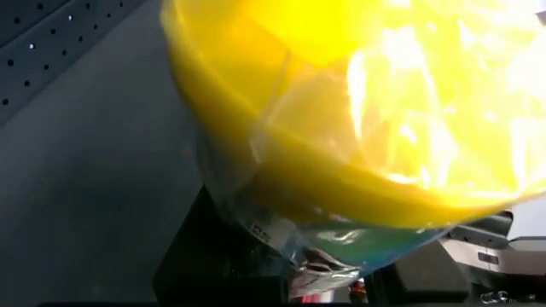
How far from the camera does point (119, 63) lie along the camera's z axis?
29.5 centimetres

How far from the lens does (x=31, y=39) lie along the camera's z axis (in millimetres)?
251

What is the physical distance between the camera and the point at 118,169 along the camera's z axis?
0.234 meters

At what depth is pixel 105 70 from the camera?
0.941 feet

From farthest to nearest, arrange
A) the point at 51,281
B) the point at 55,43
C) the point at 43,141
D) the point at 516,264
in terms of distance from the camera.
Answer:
the point at 516,264 → the point at 55,43 → the point at 43,141 → the point at 51,281

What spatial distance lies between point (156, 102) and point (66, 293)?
0.561 feet

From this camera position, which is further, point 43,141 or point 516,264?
point 516,264

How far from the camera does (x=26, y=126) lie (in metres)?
0.241

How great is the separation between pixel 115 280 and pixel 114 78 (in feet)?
0.640

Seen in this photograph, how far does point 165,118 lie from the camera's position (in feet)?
0.874

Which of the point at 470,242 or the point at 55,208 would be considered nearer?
the point at 55,208

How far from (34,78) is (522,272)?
58.9 centimetres

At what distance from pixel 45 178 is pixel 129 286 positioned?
111 mm

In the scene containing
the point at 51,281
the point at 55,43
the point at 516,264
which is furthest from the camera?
the point at 516,264

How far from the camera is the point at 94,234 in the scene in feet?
0.685

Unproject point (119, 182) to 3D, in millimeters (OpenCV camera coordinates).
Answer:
(-123, 19, 229)

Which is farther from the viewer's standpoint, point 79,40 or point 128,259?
point 79,40

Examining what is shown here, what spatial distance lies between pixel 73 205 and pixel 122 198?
35 mm

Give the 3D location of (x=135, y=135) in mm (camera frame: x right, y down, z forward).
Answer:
(-122, -22, 252)

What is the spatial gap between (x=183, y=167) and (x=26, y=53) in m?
0.175

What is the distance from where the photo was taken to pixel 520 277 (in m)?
0.357

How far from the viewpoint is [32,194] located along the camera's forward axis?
0.707ft

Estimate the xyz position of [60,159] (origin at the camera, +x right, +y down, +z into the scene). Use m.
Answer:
(-0.174, -0.001, 0.231)
